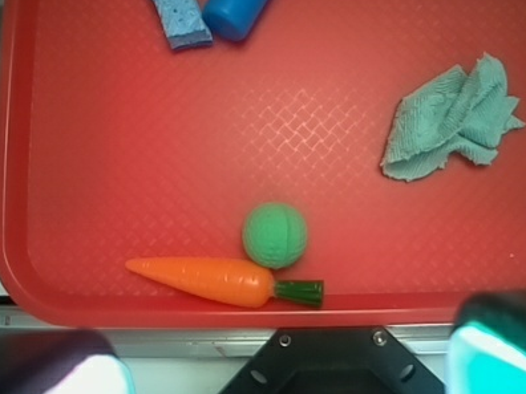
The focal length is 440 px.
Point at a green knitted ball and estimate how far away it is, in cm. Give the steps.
Pixel: (275, 235)
Endpoints: (274, 203), (274, 269)
Span in the image = 269 − 203 = 66 px
True span ≈ 4.1 cm
Distance = focal length × true span ÷ span in the image = 440 × 4.1 ÷ 66 = 27.3 cm
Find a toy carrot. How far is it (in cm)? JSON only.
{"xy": [217, 276], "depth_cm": 27.2}
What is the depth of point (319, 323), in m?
0.274
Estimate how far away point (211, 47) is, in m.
0.301
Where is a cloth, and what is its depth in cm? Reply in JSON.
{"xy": [449, 121], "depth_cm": 28.2}
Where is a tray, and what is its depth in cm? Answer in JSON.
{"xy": [130, 173], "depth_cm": 29.3}
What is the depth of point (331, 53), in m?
0.303
